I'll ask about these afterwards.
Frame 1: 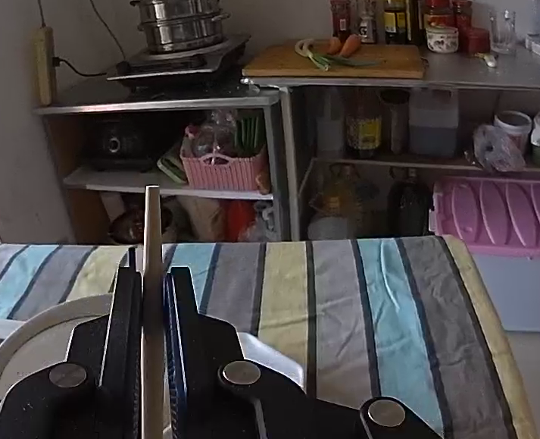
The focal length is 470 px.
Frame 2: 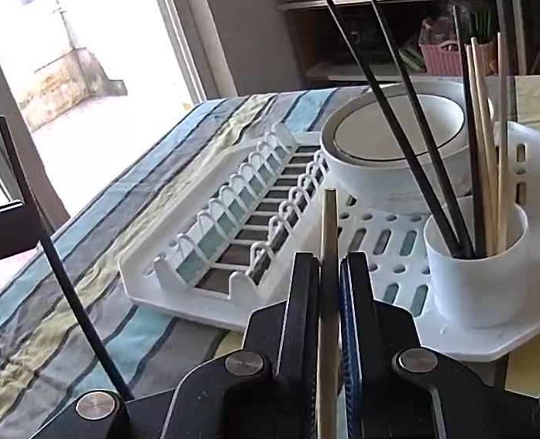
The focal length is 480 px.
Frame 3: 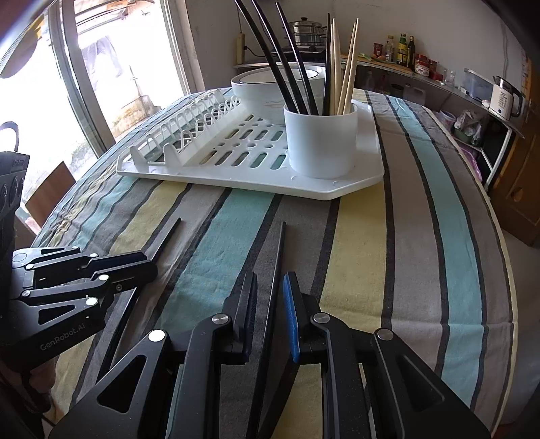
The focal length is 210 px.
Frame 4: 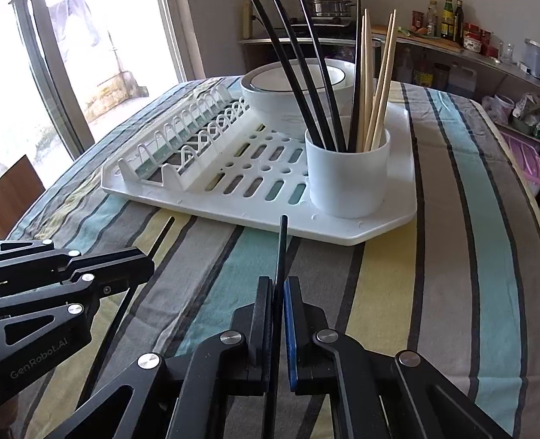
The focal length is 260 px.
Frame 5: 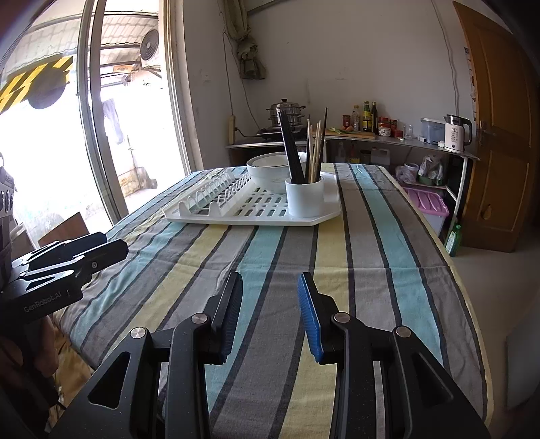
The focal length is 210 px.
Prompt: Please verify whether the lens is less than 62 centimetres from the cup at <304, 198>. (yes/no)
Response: Yes

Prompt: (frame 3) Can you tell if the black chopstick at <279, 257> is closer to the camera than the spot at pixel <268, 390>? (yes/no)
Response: No

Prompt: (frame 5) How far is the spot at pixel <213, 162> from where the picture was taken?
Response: 131.1 centimetres

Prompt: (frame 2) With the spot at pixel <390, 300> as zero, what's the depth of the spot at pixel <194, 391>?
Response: -22.8 centimetres

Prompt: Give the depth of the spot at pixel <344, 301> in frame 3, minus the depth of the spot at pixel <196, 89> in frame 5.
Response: -88.9 centimetres

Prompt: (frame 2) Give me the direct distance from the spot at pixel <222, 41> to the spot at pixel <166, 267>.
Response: 97.5 centimetres

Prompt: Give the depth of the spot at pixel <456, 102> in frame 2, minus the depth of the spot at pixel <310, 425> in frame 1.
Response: 27.5 centimetres

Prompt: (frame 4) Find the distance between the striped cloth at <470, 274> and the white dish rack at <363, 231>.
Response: 9.0 centimetres

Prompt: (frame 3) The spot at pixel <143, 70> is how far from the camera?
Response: 168.3 centimetres

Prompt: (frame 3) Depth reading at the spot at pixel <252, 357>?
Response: 9.8 centimetres

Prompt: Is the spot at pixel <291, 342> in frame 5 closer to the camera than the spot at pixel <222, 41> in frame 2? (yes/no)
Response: Yes

